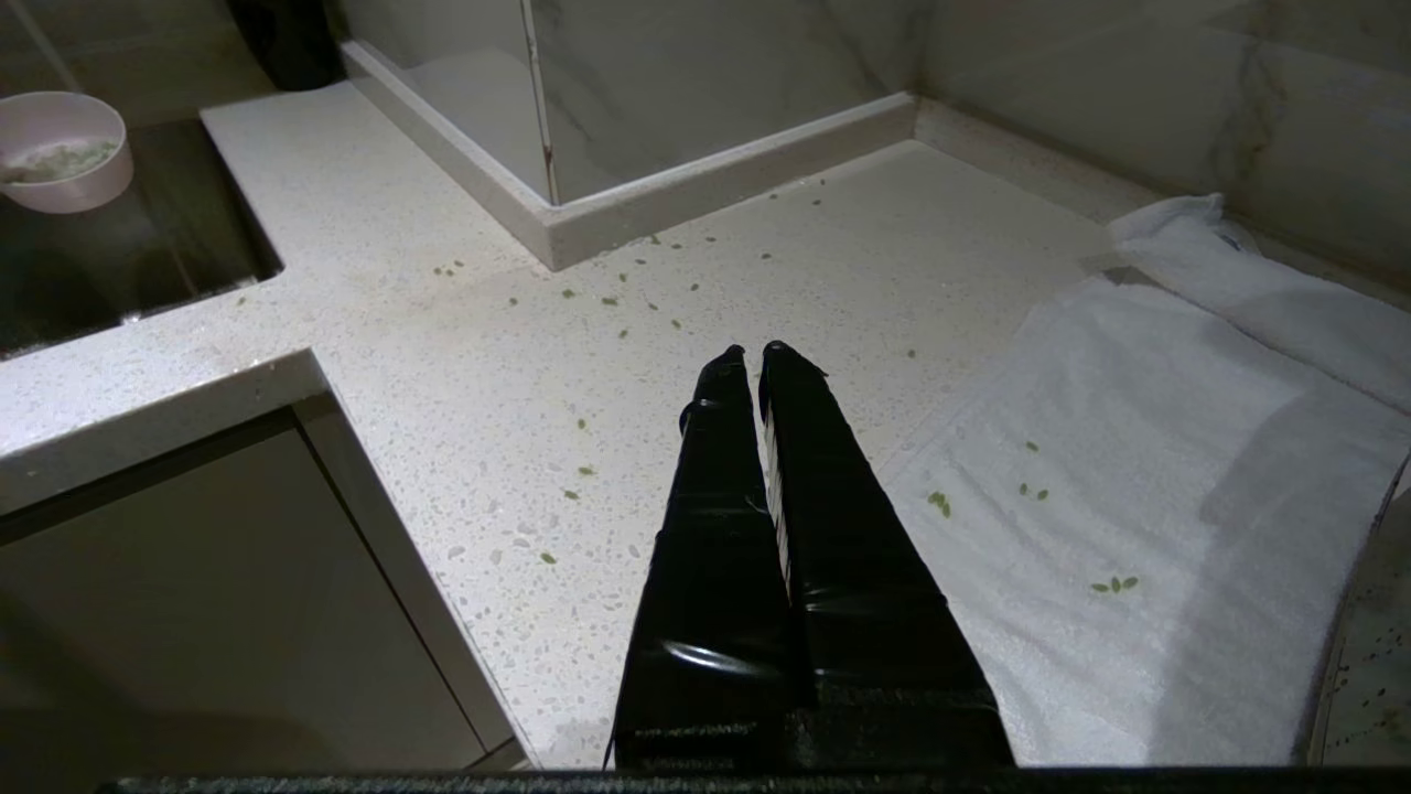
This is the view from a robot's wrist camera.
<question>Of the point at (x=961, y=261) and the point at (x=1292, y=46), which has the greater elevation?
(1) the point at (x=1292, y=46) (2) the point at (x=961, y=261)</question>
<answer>1</answer>
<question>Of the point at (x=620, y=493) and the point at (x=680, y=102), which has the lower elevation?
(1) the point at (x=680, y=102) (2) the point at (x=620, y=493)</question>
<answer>2</answer>
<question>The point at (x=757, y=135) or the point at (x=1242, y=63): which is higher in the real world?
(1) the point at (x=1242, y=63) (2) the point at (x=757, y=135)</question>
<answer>1</answer>
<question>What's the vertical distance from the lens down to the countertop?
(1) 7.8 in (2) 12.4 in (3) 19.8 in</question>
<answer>2</answer>
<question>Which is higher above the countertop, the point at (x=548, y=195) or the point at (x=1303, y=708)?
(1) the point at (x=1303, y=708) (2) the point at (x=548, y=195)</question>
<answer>2</answer>
